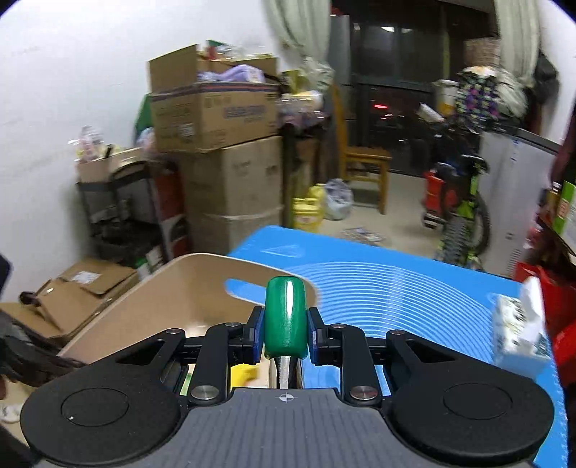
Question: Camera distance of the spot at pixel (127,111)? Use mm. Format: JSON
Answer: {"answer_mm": 1030}

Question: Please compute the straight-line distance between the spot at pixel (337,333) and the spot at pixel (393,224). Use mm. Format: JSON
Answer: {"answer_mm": 1824}

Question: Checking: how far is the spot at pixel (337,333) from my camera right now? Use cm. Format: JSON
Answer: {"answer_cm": 9.7}

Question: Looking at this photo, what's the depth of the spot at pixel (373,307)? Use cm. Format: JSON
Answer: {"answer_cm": 41.9}

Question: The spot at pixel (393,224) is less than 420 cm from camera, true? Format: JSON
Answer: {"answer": true}

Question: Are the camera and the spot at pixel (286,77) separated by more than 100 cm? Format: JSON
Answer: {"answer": true}

